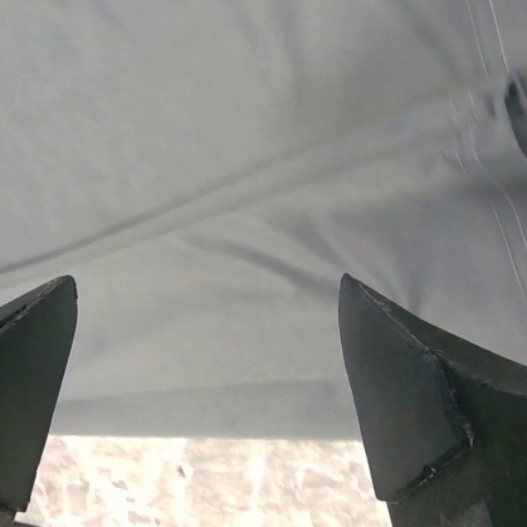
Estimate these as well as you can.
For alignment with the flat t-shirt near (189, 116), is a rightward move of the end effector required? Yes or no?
No.

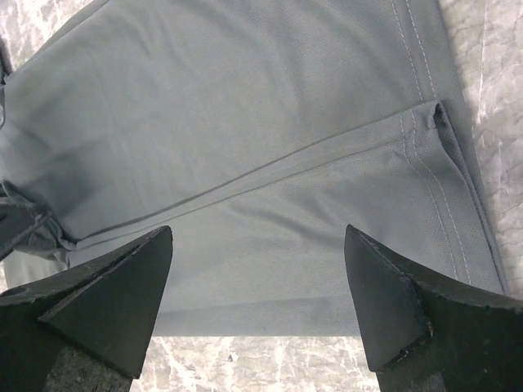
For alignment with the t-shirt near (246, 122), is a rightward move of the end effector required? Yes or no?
No.

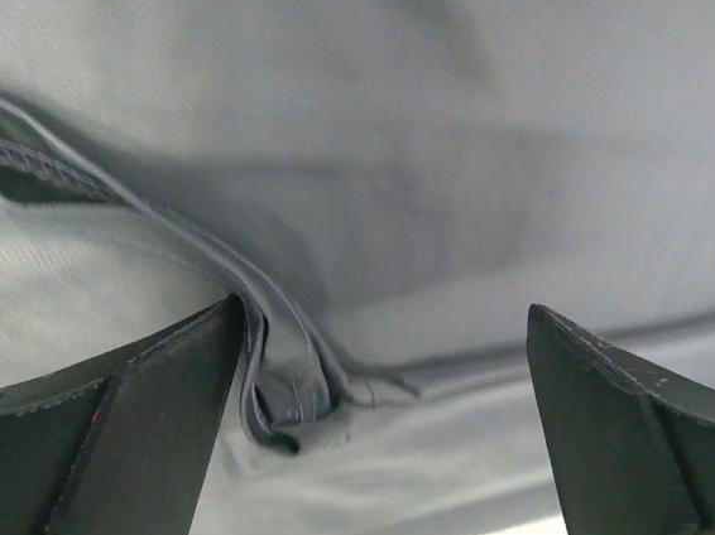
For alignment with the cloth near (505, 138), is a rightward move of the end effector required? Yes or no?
Yes.

